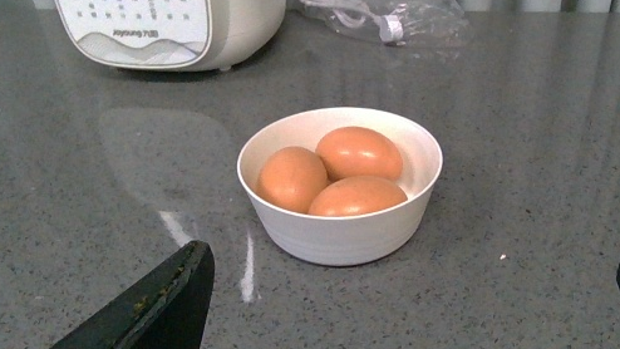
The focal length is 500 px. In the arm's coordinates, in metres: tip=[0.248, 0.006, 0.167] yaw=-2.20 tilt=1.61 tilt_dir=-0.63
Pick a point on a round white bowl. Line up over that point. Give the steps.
Round white bowl: pixel (342, 235)
Going straight down, the gripper lands: below the picture
Offset right in the picture ≈ -0.024 m
Offset up in the picture ≈ 0.125 m
Picture right, in the arm's axes = (cos(yaw), sin(yaw)) = (cos(-2.20), sin(-2.20)) = (-0.589, -0.808)
Picture up, in the arm's axes = (-sin(yaw), cos(yaw)) = (0.808, -0.589)
Move = offset right × picture right + offset up × picture up = -0.024 × (-0.589, -0.808) + 0.125 × (0.808, -0.589) = (0.115, -0.054) m
Goal = tip + move = (0.248, 0.006) + (0.115, -0.054) = (0.363, -0.048) m
Distance to move = √(0.115² + (-0.054)²) = 0.127 m
Lined up before moving (within 0.02 m)? 0.127 ≥ 0.02, so no
